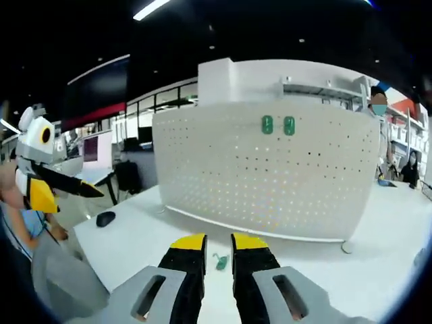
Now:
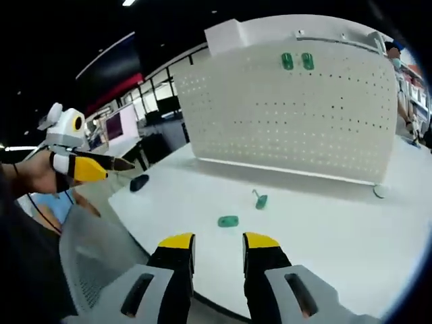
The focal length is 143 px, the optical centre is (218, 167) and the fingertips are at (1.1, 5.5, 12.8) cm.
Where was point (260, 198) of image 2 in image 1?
[221, 259]
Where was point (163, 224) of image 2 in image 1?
[125, 270]
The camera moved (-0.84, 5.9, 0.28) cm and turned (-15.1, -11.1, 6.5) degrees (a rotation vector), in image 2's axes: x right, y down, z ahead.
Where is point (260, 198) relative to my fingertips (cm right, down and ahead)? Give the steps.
Match in image 1: (221, 259)
Lens distortion: too large to triangulate
Estimated depth ≈ 32.7 cm
Right of the camera ≈ 10.1 cm
Down from the camera ≈ 7.4 cm
From the fingertips = (right, down, depth) - fingertips = (10.1, 7.4, 32.7) - (1.1, 5.5, 12.8) = (9.0, 1.9, 19.9) cm
Between the fingers? no
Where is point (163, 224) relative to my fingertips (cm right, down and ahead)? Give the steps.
Match in image 1: (125, 270)
Lens distortion: too large to triangulate
Estimated depth ≈ 32.0 cm
Right of the camera ≈ -13.9 cm
Down from the camera ≈ 14.4 cm
From the fingertips = (right, down, depth) - fingertips = (-13.9, 14.4, 32.0) - (1.1, 5.5, 12.8) = (-15.0, 8.9, 19.2) cm
Between the fingers? no
